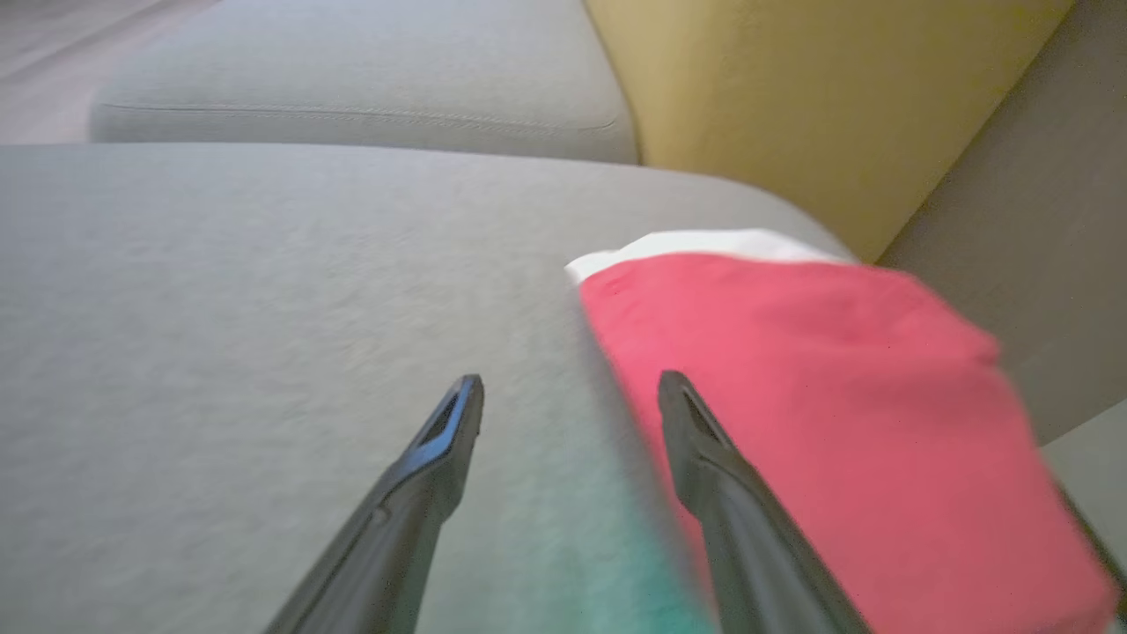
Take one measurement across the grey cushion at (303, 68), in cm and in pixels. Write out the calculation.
Real span ≈ 50.3 cm
Edge pixels: (131, 61), (616, 81)
Span in pixels = sqrt((616 - 131)^2 + (81 - 61)^2) = 485 px
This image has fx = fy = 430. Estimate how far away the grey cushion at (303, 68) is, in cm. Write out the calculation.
Depth = focal length * real span / span in pixels = 430 * 50.3 / 485 = 44.6 cm
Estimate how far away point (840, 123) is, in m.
0.39
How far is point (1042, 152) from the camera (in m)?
0.37
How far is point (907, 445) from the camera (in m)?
0.13
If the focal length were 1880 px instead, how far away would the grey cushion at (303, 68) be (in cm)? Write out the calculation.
Depth = focal length * real span / span in pixels = 1880 * 50.3 / 485 = 195.0 cm
